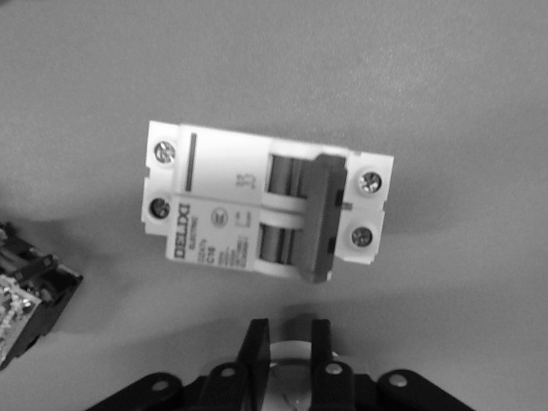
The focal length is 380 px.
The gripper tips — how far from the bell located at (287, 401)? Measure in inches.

About 1.1 inches

